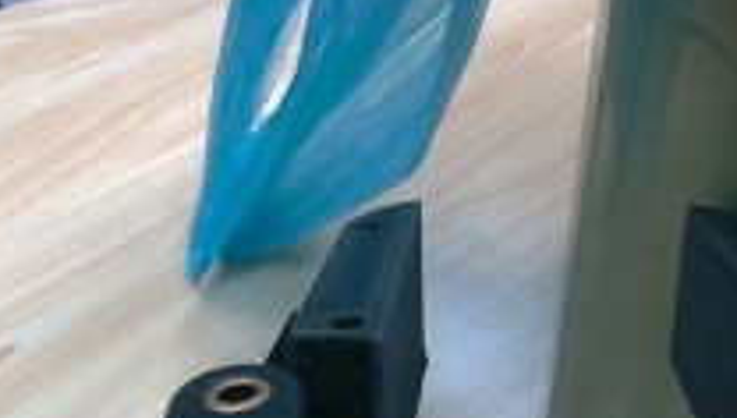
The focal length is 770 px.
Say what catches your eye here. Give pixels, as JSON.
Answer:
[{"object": "bag", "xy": [334, 86]}]

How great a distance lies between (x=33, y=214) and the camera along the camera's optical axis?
0.307 m

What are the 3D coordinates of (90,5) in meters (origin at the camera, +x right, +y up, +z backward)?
(-0.138, 0.103, -0.418)

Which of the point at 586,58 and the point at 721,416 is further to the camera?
the point at 586,58

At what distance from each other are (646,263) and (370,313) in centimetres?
7.3

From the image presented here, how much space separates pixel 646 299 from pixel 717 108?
5.2 cm

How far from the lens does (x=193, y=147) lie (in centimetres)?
33.7

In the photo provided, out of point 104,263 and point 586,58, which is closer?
point 104,263

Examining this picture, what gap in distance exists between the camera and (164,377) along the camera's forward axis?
254 millimetres

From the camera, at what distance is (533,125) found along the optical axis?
35.2 centimetres

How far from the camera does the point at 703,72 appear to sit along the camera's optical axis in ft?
0.374

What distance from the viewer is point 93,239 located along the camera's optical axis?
298 millimetres

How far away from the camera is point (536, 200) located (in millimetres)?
315

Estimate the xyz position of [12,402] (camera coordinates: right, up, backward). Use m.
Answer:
(-0.107, -0.059, -0.248)

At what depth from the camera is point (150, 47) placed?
0.391m

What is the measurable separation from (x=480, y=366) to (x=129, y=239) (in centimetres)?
13.8

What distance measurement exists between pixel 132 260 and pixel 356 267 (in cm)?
21.6

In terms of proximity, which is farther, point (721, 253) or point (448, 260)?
point (448, 260)
